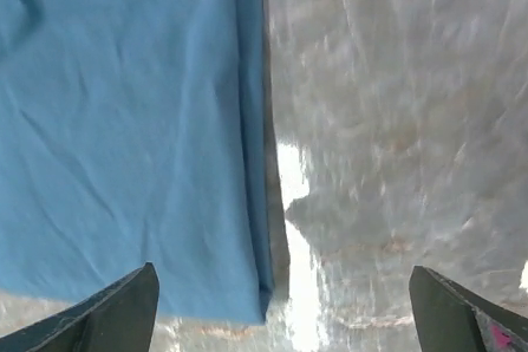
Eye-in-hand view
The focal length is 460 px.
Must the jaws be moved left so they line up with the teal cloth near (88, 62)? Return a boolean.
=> true
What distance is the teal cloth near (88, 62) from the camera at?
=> approximately 196 mm
